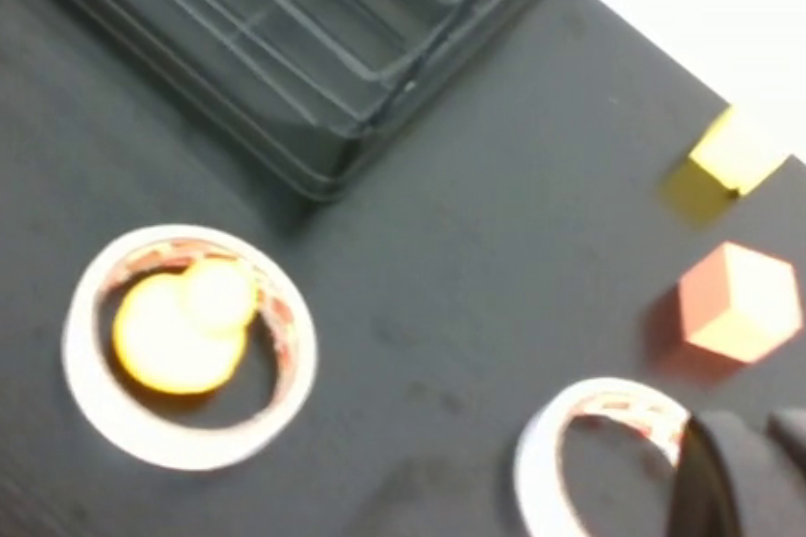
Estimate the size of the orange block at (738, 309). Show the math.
Real size ≈ 5.0 cm
Edges: (722, 355), (759, 253)
Size in pixels = √((759 − 722)² + (355 − 253)²) = 109 px
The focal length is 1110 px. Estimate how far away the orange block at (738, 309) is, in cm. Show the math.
Distance from the camera = focal length × real size / size in pixels = 1110 × 5.0 / 109 = 50.9 cm
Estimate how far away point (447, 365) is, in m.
0.465
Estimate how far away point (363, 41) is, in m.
0.541
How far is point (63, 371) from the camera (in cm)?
40.2
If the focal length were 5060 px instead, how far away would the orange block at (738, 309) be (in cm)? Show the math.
Distance from the camera = focal length × real size / size in pixels = 5060 × 5.0 / 109 = 232.1 cm
